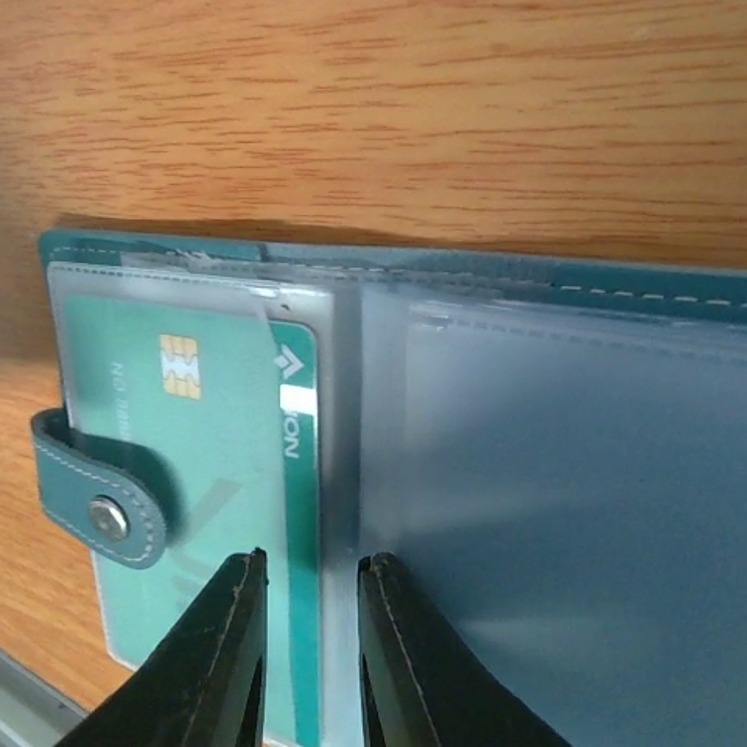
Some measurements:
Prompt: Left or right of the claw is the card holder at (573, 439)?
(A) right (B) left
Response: A

